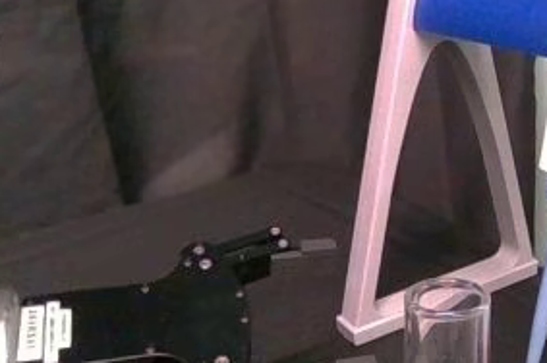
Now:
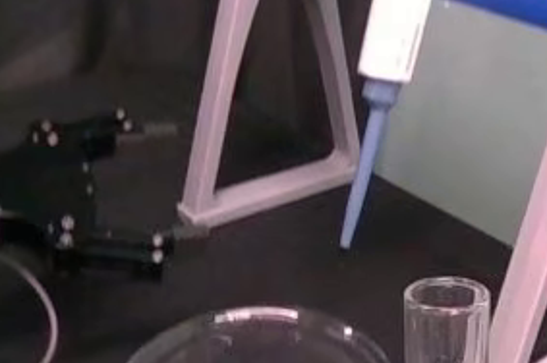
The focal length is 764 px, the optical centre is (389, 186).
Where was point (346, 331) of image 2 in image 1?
out of view
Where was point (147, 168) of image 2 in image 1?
[304, 275]
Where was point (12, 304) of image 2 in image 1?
out of view
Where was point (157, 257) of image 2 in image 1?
out of view
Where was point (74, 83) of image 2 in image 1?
[230, 187]
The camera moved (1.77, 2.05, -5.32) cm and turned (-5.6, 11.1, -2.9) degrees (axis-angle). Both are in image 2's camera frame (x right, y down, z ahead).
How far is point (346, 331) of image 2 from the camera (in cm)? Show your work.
Match in image 1: out of view, so can't triangulate
Depth ≈ 28.8 cm
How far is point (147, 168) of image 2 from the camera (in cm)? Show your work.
Match in image 1: (304, 275)
Lens distortion: small
Corrected for the turn = (304, 275) rotated by (5.6, -11.1, 2.9) degrees = (147, 193)
Disparity in y = 193 - 168 = 25 px
Pixels from centre = 193 - 186 = 7 px
Depth = (focal length × move down - pixels from centre × move ahead) / disparity = (764 × 2.05 - 7 × (-5.32)) / 25 = (1566.2 - (-37.24)) / 25 = 1603.44 / 25 = 64.1 cm
